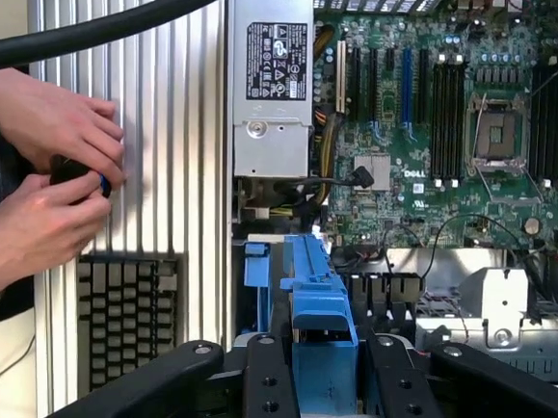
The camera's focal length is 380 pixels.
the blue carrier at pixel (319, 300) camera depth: 0.121 meters
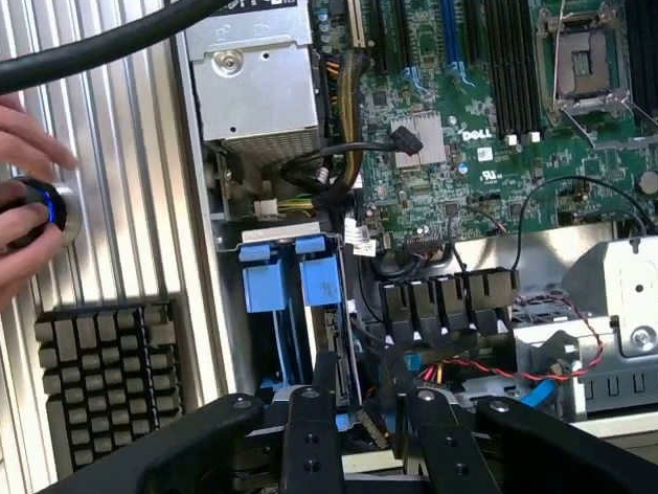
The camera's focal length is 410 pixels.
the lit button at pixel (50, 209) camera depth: 0.363 meters
